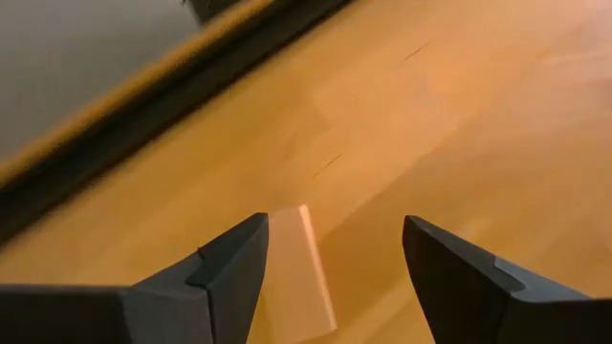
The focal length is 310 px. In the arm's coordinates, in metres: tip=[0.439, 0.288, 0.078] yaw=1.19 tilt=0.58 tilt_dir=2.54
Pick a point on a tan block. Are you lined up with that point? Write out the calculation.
Tan block: at (291, 272)
Going straight down, the gripper lands at: (310, 234)
Gap right in the picture ≈ -0.010 m
Gap up in the picture ≈ -0.021 m
Picture right, in the arm's axes = (cos(yaw), sin(yaw)) = (cos(1.19), sin(1.19)) = (0.372, 0.928)
Picture up, in the arm's axes = (-sin(yaw), cos(yaw)) = (-0.928, 0.372)
Move = gap right × picture right + gap up × picture up = -0.010 × (0.372, 0.928) + (-0.021) × (-0.928, 0.372) = (0.016, -0.017) m
New position = tip + move = (0.439, 0.288) + (0.016, -0.017) = (0.455, 0.271) m
Distance to move = √(0.016² + (-0.017)²) = 0.023 m
Lined up (within 0.02 m)? 0.023 ≥ 0.02, so no
